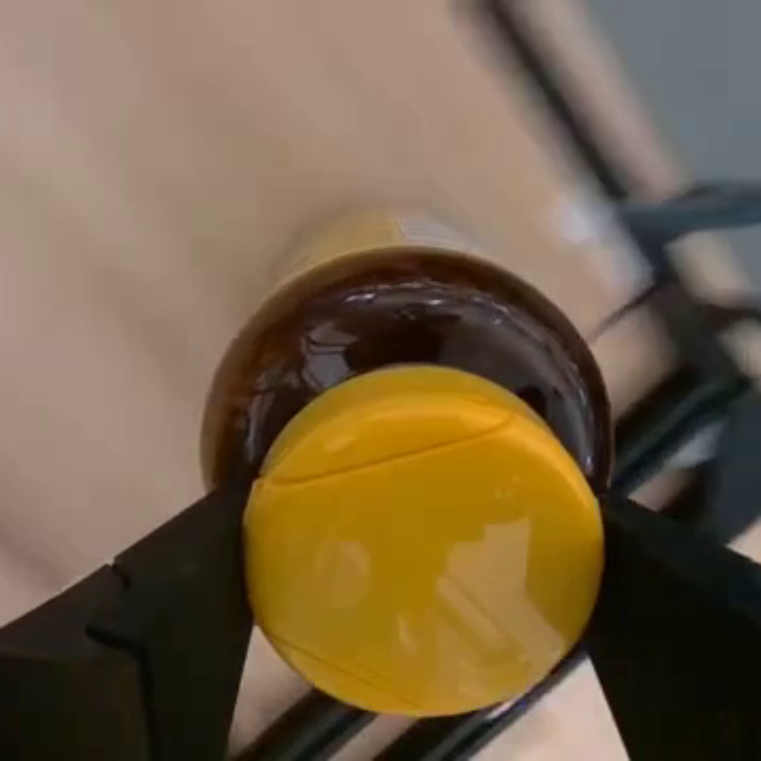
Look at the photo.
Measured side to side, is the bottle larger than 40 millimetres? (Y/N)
Y
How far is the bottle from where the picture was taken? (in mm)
83 millimetres
